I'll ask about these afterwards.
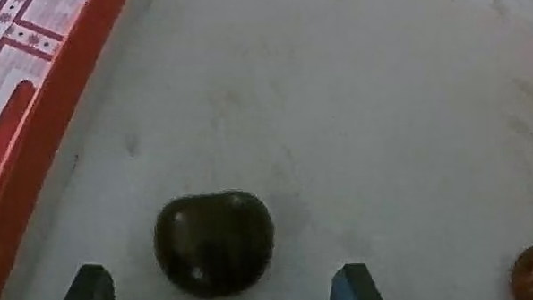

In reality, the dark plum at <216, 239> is 28 mm wide.
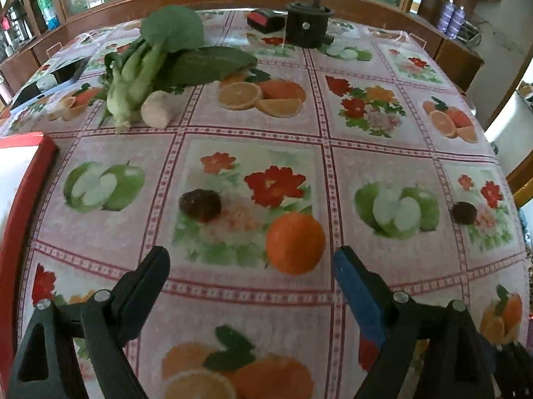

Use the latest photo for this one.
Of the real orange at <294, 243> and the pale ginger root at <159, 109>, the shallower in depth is the real orange.
